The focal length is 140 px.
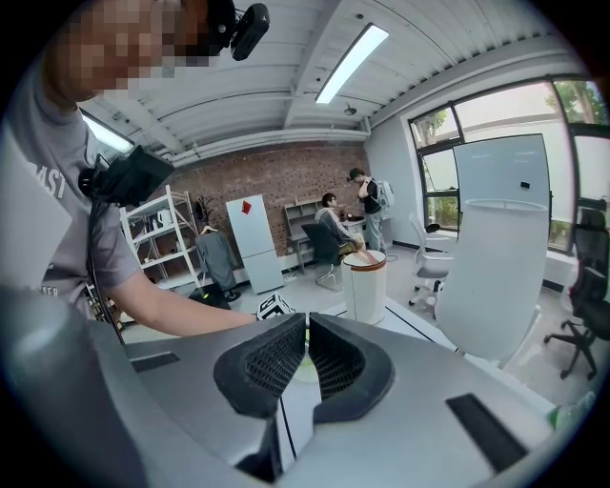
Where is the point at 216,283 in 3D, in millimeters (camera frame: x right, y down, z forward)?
(-1328, 592, 1931)

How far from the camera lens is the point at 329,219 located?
190.5cm

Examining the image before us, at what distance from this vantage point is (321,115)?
2.189m

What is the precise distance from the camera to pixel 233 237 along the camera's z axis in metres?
2.492

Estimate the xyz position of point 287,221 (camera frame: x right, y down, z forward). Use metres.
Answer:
(-0.335, -0.415, 2.630)

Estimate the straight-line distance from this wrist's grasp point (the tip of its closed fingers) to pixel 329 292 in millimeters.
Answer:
2013

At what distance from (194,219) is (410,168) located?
3980mm

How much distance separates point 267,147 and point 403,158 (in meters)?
2.562

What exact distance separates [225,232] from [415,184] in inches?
139.97

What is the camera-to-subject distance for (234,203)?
6.118ft

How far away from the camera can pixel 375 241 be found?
2.277 m

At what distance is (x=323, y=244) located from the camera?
189.3 cm

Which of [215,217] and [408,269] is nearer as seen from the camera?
[408,269]

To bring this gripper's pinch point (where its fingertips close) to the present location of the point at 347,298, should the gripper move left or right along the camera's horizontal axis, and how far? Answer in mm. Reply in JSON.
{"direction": "right", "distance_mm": 143}

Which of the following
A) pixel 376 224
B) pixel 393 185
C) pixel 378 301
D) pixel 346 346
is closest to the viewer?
pixel 346 346

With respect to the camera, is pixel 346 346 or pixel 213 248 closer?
pixel 346 346

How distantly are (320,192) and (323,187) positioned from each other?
120 mm

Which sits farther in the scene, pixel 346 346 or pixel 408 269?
pixel 408 269

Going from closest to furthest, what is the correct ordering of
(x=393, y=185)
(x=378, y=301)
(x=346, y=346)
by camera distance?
(x=346, y=346) < (x=378, y=301) < (x=393, y=185)

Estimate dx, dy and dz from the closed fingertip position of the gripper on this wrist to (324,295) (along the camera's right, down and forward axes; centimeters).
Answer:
(27.1, 66.8, 182.7)

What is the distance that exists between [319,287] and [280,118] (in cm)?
297.7

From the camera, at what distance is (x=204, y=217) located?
194.4 cm

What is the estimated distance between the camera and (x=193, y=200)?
2.162m

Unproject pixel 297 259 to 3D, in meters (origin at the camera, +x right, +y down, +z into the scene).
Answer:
(-0.153, 0.313, 2.867)

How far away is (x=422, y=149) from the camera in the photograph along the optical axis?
1.912 metres

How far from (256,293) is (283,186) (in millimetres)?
1962

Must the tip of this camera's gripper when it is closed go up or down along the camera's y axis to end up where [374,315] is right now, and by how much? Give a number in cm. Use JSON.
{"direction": "down", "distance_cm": 16.7}
